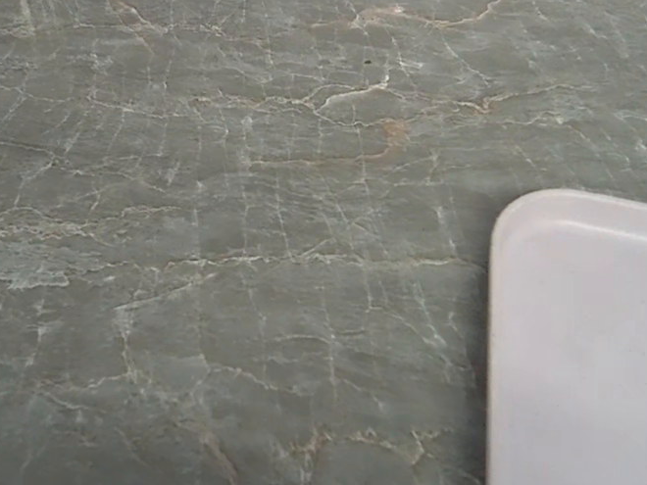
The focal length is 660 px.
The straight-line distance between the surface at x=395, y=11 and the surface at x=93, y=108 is 7 inches.
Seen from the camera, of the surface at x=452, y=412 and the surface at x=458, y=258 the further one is the surface at x=458, y=258.
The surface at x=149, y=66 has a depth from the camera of 12 inches.
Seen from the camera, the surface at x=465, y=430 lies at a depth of 8 inches.
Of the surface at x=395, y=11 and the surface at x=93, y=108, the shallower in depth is the surface at x=93, y=108.
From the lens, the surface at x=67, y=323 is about 9 inches away.
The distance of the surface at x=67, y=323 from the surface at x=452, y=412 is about 5 inches.
